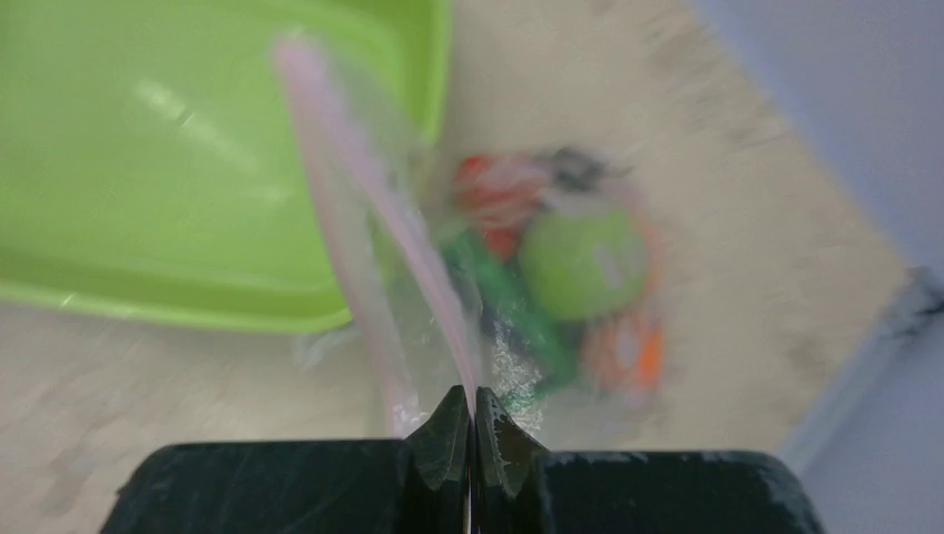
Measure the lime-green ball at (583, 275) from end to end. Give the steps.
Real size ≈ 8.5 cm
Opposite edges: (581, 216), (585, 318)
Size in the image = √((585 − 581)² + (318 − 216)²) = 102 px
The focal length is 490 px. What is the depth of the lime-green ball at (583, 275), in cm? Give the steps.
Depth = focal length × real size / size in the image = 490 × 8.5 / 102 = 40.8 cm
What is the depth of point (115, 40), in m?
0.346
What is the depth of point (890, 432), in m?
0.444
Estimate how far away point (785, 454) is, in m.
0.436
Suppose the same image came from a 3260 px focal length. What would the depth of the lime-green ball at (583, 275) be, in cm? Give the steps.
Depth = focal length × real size / size in the image = 3260 × 8.5 / 102 = 271.7 cm
